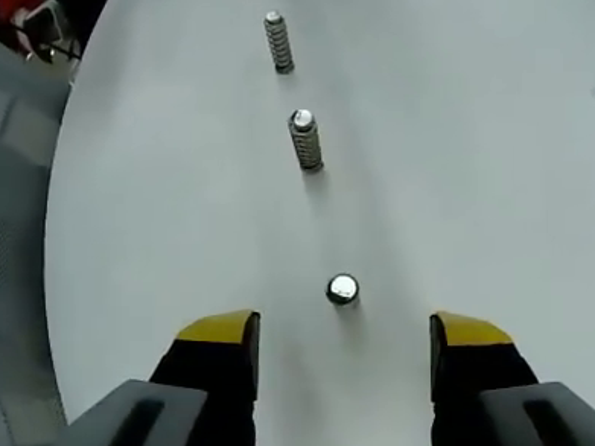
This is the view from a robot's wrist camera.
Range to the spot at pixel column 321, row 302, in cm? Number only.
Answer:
19.4
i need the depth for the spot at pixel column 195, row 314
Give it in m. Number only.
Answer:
0.202
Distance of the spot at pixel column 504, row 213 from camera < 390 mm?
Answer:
Yes.
